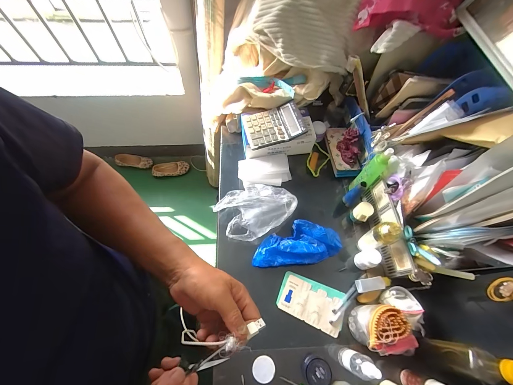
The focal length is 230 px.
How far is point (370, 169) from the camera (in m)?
0.59
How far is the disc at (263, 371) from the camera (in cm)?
51.0
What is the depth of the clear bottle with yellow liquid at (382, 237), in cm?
56.2
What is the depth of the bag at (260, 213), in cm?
64.1
